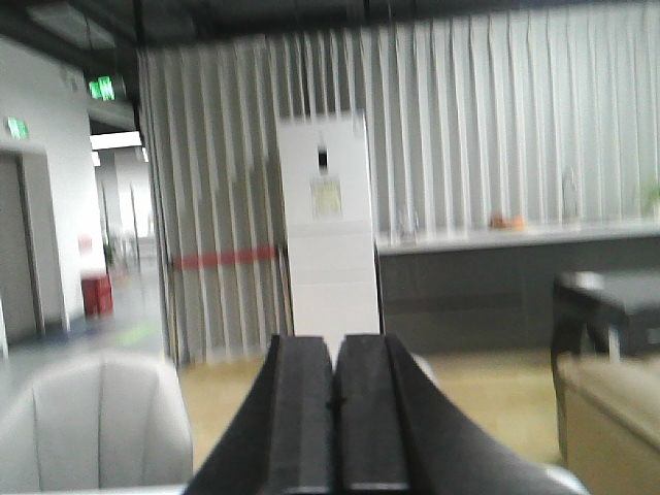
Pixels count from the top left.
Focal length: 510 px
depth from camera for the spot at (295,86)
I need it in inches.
About 161.3 in.
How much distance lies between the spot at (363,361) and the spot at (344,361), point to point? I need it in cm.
About 0.4 cm.
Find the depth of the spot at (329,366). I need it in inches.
About 4.1 in.
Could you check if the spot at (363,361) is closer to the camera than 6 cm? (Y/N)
N.
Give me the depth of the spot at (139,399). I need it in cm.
About 123.6 cm.
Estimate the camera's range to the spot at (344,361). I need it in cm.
About 10.6 cm.
